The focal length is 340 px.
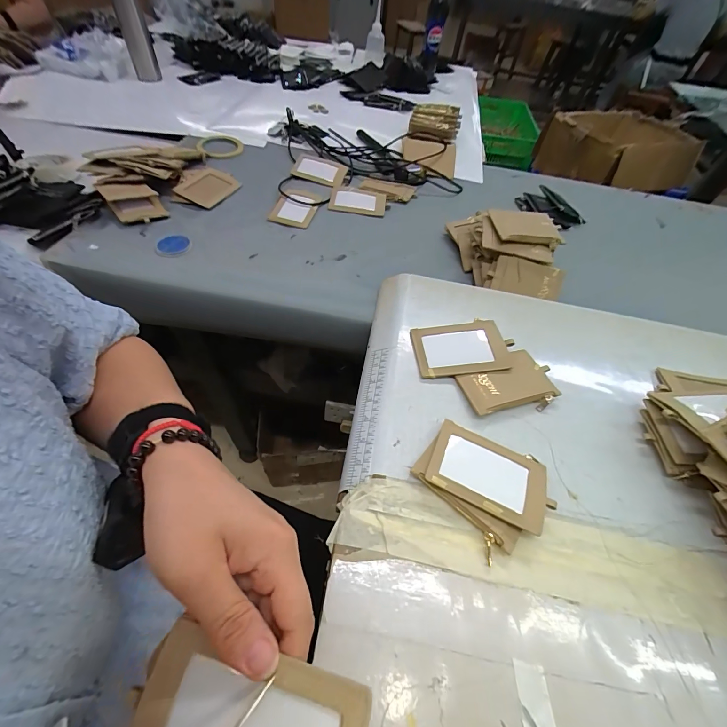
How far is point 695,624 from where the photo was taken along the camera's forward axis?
28.9cm

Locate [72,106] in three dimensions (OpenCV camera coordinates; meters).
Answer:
(-0.694, -0.613, 0.816)

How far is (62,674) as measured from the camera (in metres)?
0.182

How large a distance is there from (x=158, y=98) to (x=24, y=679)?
114.9cm

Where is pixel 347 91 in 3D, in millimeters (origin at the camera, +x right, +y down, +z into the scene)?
(-49, -817, 1029)

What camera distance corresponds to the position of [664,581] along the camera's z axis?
0.307 metres

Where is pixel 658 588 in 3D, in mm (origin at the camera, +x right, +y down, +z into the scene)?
(262, 199, 304)

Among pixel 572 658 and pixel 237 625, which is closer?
pixel 237 625

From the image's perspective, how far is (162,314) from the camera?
52.7 cm

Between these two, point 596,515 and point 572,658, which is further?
point 596,515

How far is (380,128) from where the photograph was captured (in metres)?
1.047

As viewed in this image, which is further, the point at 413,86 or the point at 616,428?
the point at 413,86

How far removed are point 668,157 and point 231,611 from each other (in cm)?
171.4

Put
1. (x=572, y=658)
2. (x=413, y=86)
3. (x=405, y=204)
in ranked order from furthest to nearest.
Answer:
1. (x=413, y=86)
2. (x=405, y=204)
3. (x=572, y=658)

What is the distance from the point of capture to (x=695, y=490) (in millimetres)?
357

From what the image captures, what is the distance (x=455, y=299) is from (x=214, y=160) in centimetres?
58.9

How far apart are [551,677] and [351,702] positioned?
0.209m

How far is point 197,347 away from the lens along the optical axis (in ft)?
2.347

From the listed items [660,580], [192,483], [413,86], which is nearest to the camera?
[192,483]

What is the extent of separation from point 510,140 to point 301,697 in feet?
7.746

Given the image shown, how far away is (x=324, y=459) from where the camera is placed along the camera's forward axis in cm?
92.4

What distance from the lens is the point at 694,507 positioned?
348 mm

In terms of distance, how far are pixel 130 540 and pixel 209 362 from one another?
0.577 m
